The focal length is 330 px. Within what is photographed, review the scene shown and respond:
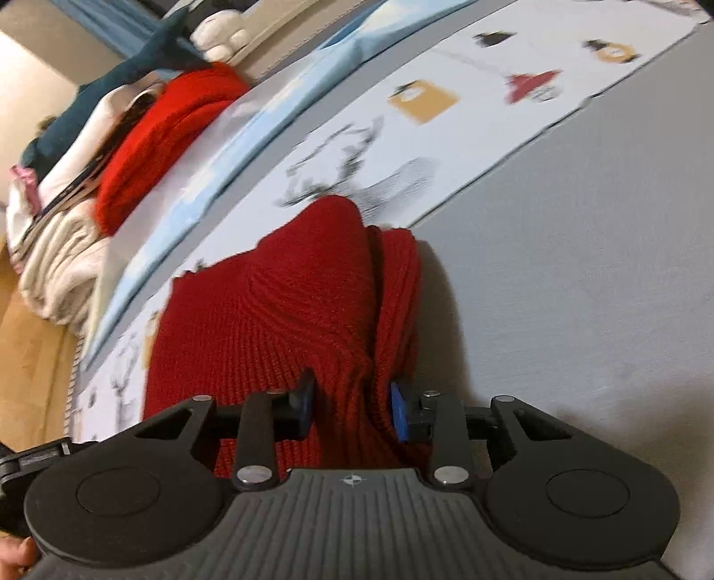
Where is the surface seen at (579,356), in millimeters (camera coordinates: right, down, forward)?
(135, 34, 165)

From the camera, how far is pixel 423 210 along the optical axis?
0.291m

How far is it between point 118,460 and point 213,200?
70.3 cm

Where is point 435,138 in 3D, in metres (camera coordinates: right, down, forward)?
(0.089, -0.175, 0.324)

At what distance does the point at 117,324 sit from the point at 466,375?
3.141 ft

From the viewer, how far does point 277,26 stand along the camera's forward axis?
0.904 metres

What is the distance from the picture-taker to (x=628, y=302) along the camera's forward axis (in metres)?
0.156

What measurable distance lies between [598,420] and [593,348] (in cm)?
4.4

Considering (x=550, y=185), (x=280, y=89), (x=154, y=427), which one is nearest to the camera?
(x=154, y=427)

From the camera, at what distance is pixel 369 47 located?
1.697ft

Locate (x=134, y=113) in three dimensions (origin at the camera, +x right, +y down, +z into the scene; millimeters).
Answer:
(-616, -522, 682)

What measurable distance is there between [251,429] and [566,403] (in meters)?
0.173

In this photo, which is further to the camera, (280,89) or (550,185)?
(280,89)

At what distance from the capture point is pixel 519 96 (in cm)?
27.8

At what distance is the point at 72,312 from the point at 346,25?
1.364 meters

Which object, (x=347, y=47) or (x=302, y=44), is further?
(x=302, y=44)

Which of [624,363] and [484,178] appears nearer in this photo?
[624,363]

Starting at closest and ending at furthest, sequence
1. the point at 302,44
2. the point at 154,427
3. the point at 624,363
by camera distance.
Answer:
the point at 154,427 < the point at 624,363 < the point at 302,44

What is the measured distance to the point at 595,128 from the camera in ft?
0.687

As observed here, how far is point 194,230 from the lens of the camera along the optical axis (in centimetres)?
65.3

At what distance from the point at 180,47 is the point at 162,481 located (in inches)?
42.32

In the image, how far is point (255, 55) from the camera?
97.4cm

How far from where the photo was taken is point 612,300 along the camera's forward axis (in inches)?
6.44
